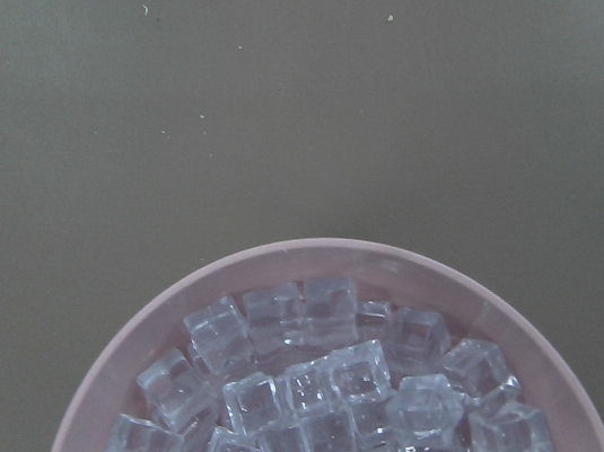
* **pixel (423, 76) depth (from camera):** 30 cm
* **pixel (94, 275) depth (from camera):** 30 cm
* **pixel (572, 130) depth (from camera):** 29 cm
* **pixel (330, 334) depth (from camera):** 23 cm
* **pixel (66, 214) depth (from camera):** 31 cm
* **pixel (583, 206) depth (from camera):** 28 cm
